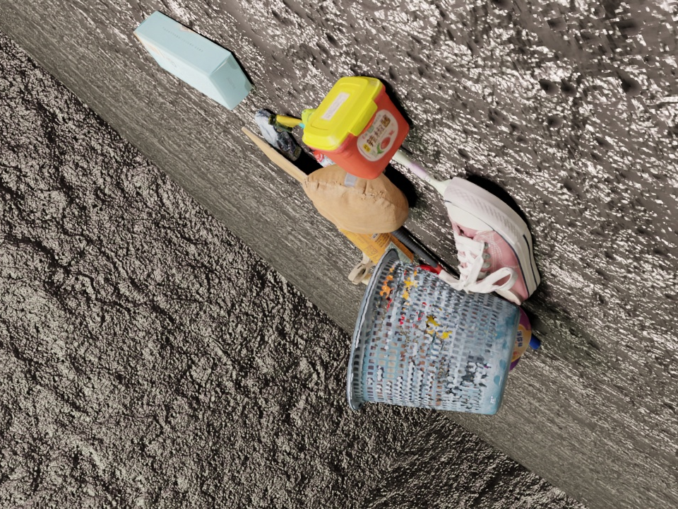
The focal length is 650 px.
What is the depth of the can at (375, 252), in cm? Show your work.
Edges: (339, 229), (413, 259)
True size ≈ 13.6 cm
Size in the image = √((413 - 339)² + (259 - 229)²) = 80 px
Depth = focal length × true size / size in the image = 650 × 13.6 / 80 = 110.5 cm
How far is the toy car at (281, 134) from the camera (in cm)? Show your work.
Edges: (257, 111), (297, 159)
True size ≈ 10.0 cm
Size in the image = √((297 - 257)² + (159 - 111)²) = 62 px
Depth = focal length × true size / size in the image = 650 × 10.0 / 62 = 104.8 cm
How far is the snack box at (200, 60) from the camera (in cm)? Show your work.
Edges: (139, 24), (249, 93)
True size ≈ 18.8 cm
Size in the image = √((249 - 139)² + (93 - 24)²) = 130 px
Depth = focal length × true size / size in the image = 650 × 18.8 / 130 = 94.0 cm
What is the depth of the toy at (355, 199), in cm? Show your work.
Edges: (303, 190), (408, 211)
True size ≈ 15.2 cm
Size in the image = √((408 - 303)² + (211 - 190)²) = 107 px
Depth = focal length × true size / size in the image = 650 × 15.2 / 107 = 92.3 cm
